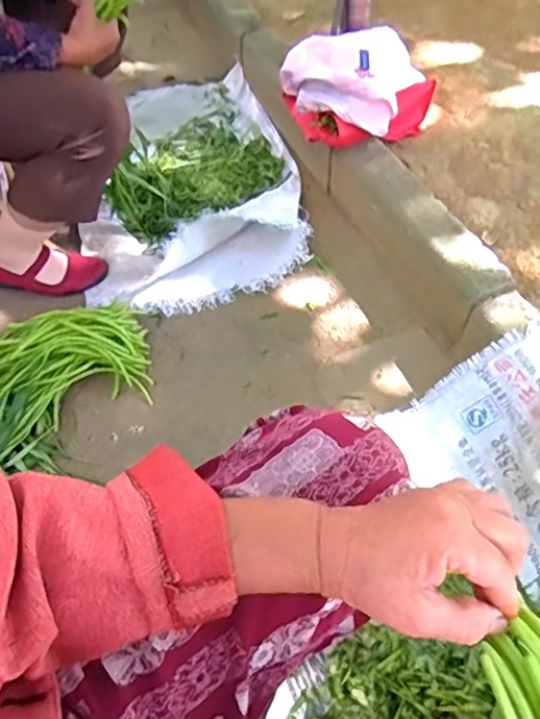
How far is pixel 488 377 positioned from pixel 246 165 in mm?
693

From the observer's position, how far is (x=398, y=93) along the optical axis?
42.90 inches

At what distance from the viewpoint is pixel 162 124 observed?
4.275ft

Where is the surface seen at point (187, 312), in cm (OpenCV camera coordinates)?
(-14.8, -8.5, 104.7)

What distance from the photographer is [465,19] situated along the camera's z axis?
57.61 inches

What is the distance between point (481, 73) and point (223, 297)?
820mm

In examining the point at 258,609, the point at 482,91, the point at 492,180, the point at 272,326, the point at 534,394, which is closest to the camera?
the point at 258,609

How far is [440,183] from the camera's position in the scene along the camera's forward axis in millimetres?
1134

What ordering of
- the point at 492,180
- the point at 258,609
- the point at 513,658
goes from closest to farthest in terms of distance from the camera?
the point at 513,658 → the point at 258,609 → the point at 492,180

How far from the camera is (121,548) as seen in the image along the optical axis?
1.054 ft

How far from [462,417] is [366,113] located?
0.57m

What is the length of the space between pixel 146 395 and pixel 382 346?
1.338ft

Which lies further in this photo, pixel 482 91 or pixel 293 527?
pixel 482 91

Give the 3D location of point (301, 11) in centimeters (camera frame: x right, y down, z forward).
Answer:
(8.0, -87.6, 146.9)

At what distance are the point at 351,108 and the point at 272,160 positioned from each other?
9.72 inches

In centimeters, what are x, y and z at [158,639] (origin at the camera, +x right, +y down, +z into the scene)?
(-6.7, 16.9, 35.8)

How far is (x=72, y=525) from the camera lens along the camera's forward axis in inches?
12.67

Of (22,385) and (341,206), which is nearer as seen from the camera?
(22,385)

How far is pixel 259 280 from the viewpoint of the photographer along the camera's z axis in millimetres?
1061

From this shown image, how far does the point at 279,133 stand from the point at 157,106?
11.38 inches

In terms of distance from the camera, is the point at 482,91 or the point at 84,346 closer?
the point at 84,346

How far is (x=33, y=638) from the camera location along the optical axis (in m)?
0.30

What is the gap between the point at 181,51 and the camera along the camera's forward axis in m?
1.44
